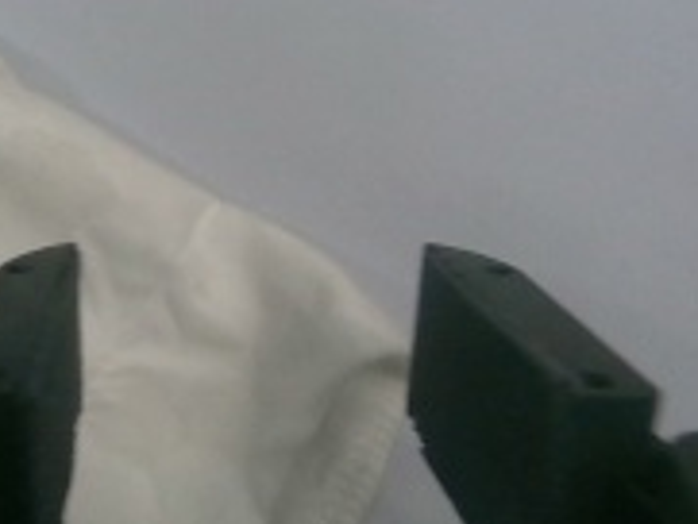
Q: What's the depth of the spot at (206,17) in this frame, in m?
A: Close to 0.162 m.
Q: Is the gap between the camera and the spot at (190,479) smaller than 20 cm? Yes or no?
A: yes
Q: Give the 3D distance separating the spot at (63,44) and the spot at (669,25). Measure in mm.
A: Somewhere around 118 mm.
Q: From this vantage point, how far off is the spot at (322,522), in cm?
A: It's about 13.0 cm away.
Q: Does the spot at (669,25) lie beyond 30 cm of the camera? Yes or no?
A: no
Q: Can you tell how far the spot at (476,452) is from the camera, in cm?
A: Maybe 9.0 cm.
